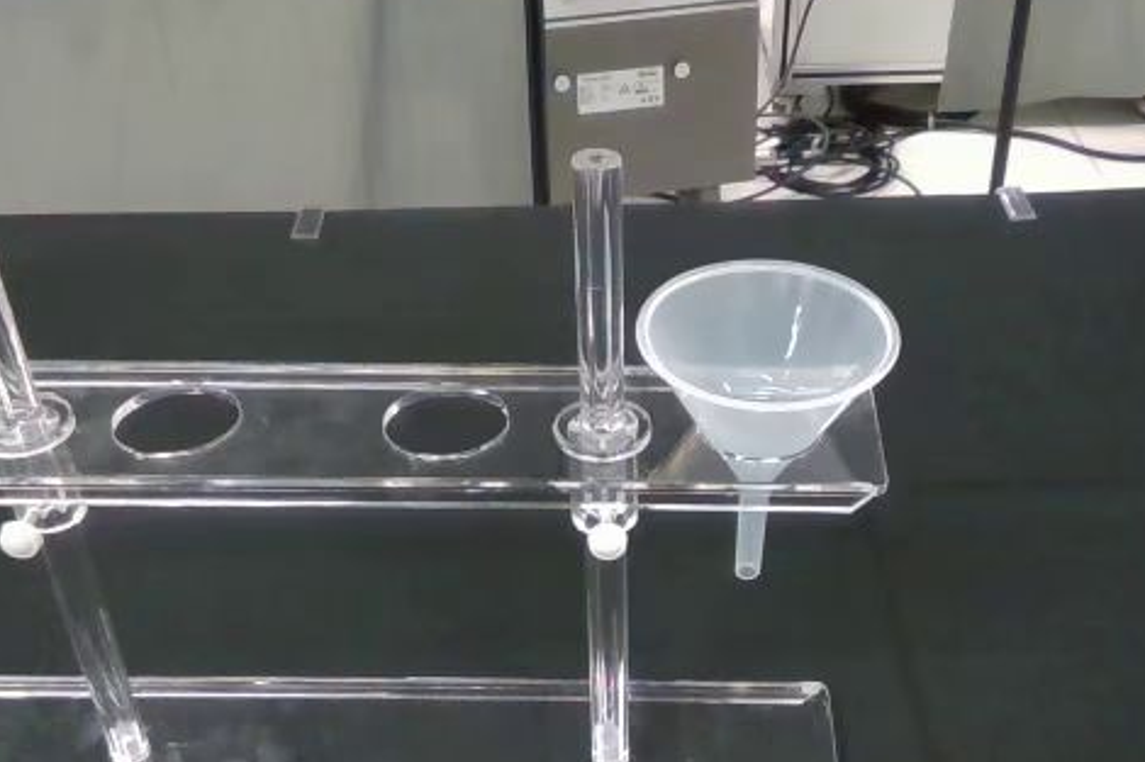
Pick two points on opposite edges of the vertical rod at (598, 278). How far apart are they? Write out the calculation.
Actual size ≈ 10.1 cm
Edge pixels: (597, 149), (600, 439)
Apparent size = √((600 - 597)² + (439 - 149)²) = 290 px
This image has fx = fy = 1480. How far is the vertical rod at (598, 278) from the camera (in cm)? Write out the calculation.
Depth = focal length × actual size / apparent size = 1480 × 10.1 / 290 = 51.5 cm
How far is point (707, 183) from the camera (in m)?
2.23
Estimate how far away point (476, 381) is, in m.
0.55
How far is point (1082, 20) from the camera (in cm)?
238.9
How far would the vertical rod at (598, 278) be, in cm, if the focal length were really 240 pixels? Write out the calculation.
Depth = focal length × actual size / apparent size = 240 × 10.1 / 290 = 8.4 cm
